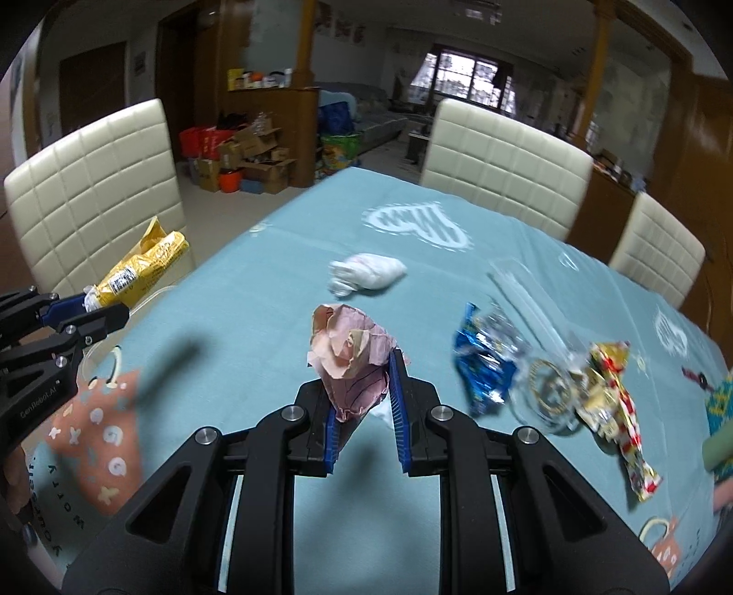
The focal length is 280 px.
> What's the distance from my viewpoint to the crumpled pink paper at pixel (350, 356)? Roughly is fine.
approx. 9 centimetres
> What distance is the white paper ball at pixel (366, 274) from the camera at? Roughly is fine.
approx. 28 centimetres
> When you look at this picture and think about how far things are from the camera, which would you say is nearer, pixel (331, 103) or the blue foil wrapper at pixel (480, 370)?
the blue foil wrapper at pixel (480, 370)
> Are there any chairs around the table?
Yes, there are
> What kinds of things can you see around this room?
Chairs, a covered table, crumpled wrappers, cardboard boxes, a window
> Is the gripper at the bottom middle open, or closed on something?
Closed on something
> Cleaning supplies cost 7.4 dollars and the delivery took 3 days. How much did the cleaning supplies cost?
7.4 dollars
